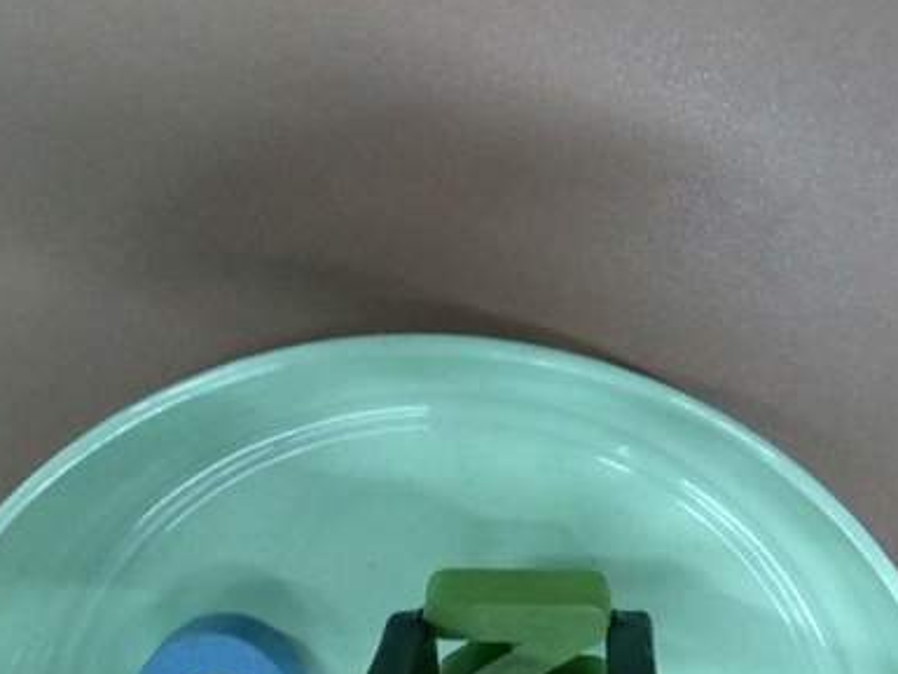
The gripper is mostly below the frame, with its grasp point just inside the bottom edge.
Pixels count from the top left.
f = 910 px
Query: What is the lateral distance, with direction, from the gripper tips to the green plate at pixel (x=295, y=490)?
A. 4.3 centimetres right
B. 4.3 centimetres left
Result: B
Query: Distance from the jaw tips to the green plate along the approach axis, in centimetres?
Result: 1.2 centimetres
Query: Please report the up or down distance, in the wrist camera image, between the gripper's pointing line and the green plate.
A. 2.8 centimetres down
B. 2.8 centimetres up
Result: B
